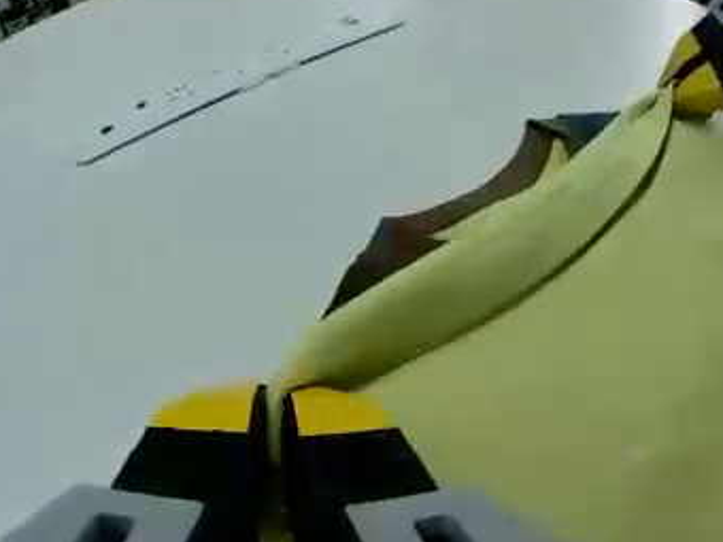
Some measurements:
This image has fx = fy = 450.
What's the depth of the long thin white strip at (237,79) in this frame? 30.2 cm
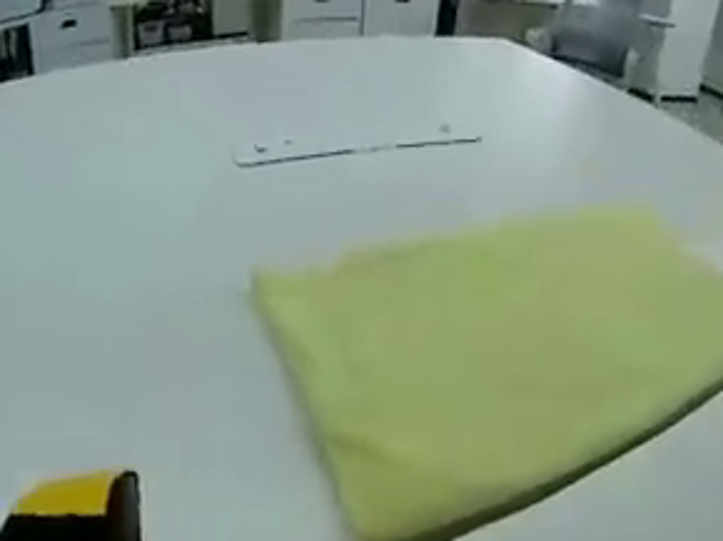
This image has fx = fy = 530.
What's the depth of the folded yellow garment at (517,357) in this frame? 31.8 cm
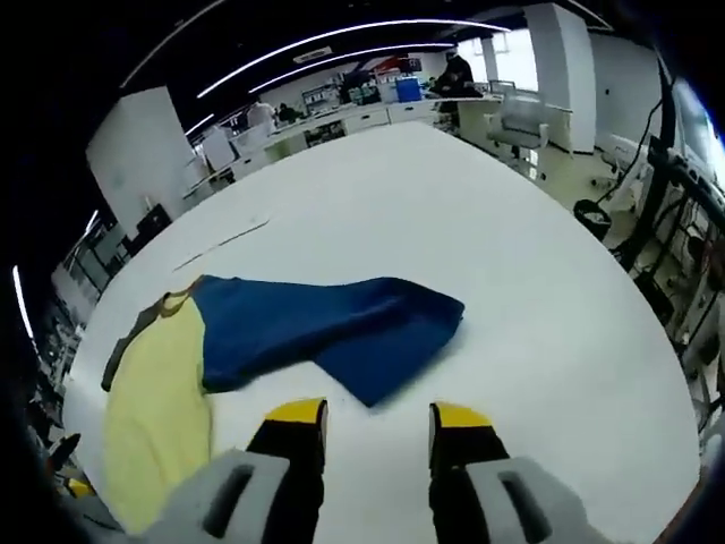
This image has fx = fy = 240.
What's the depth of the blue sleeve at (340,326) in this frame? 18.9 cm
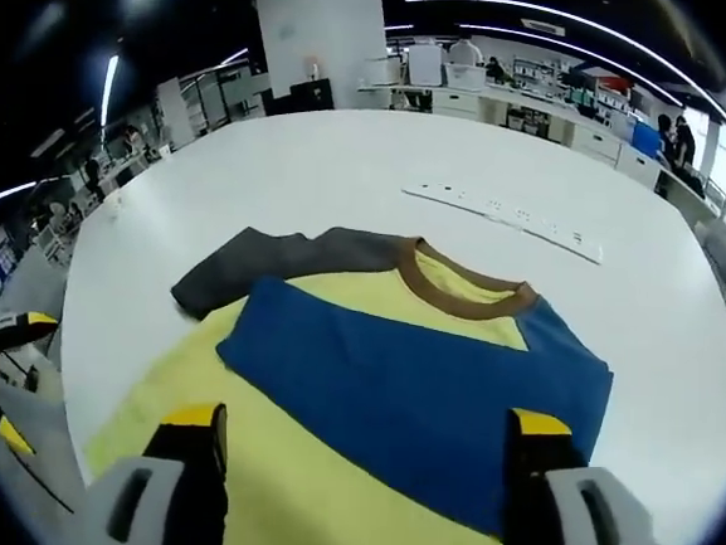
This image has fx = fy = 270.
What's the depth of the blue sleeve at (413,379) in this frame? 16.9 cm
